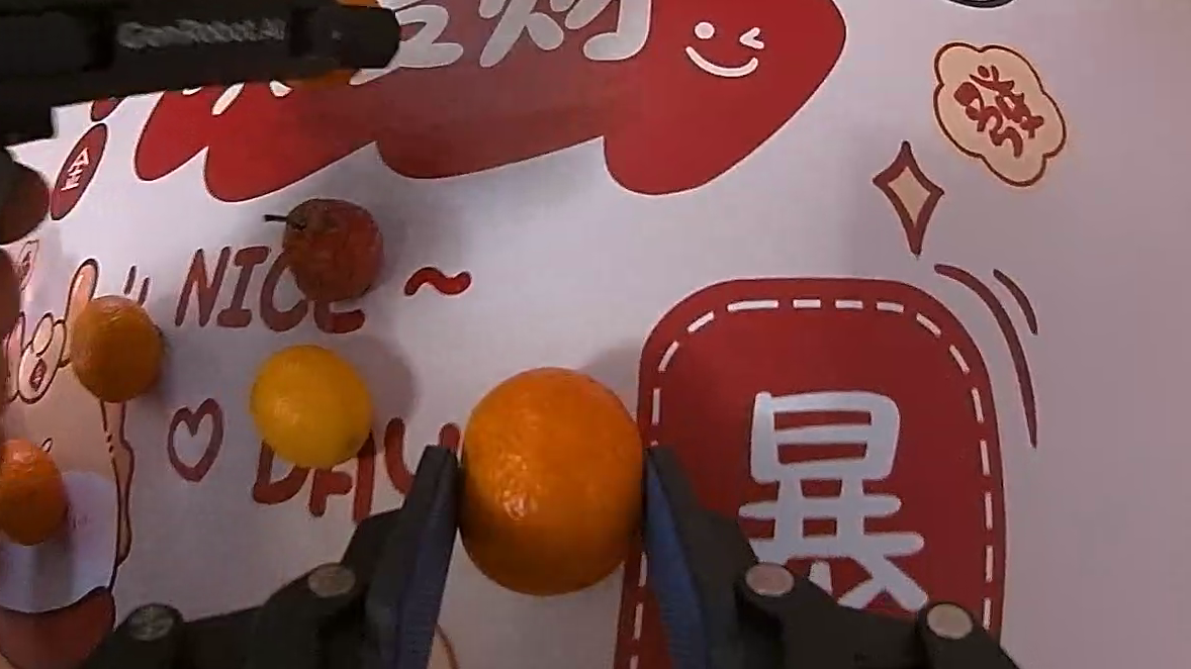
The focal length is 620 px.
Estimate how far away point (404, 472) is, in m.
0.16
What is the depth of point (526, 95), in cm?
20.0
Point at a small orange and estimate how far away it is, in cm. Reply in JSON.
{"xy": [547, 447], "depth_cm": 11.2}
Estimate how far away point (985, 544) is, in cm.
11.5
